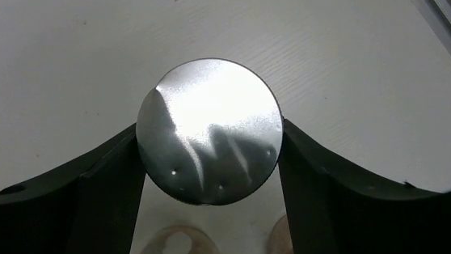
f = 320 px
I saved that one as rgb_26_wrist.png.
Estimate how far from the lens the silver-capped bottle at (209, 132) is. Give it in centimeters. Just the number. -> 12
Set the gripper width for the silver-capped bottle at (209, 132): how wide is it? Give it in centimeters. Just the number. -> 5
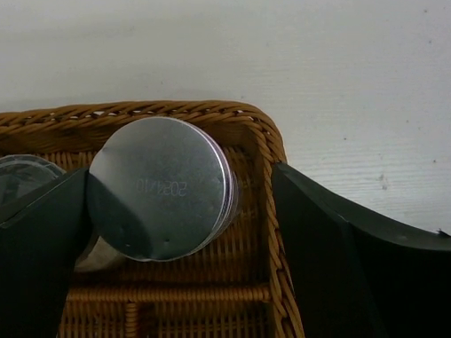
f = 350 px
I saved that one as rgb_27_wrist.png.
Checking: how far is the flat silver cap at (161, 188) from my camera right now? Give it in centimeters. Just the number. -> 13
